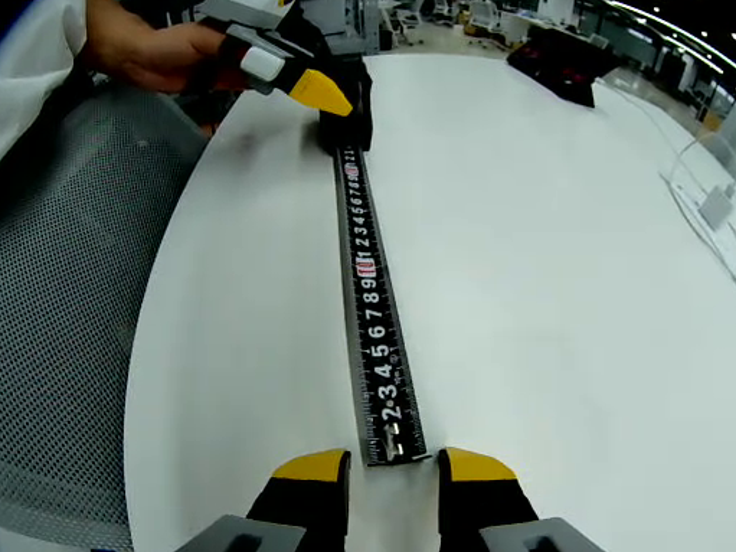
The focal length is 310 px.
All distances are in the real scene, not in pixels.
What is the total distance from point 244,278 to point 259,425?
92mm

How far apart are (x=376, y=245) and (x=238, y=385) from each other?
0.372 feet

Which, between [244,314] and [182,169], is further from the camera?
[182,169]

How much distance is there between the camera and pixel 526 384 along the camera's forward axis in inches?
5.32

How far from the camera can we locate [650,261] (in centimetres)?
17.1

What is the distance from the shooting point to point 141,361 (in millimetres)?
156

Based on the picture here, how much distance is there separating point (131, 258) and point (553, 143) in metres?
0.432

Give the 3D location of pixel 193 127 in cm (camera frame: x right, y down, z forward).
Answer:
(-23.3, -19.9, 32.2)

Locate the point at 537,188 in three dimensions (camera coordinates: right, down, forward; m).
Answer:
(0.138, -0.075, 0.217)

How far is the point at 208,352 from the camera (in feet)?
0.517

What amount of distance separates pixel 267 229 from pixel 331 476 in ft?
0.554

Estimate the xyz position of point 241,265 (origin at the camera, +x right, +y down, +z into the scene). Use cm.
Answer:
(-8.4, -0.8, 19.0)

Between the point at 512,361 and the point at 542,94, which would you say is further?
the point at 542,94

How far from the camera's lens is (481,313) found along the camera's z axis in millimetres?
160

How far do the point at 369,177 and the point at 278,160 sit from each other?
0.089 meters

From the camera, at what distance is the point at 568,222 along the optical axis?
19.4 cm

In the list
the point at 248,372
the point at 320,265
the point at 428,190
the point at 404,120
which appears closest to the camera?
the point at 248,372

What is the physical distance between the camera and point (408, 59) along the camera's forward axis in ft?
1.507

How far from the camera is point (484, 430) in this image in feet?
0.410

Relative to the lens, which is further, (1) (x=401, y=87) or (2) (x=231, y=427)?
(1) (x=401, y=87)

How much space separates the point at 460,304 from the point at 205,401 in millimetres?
153

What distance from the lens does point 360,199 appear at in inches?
8.21

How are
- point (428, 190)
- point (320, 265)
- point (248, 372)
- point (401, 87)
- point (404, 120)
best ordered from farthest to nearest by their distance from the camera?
1. point (401, 87)
2. point (404, 120)
3. point (428, 190)
4. point (320, 265)
5. point (248, 372)
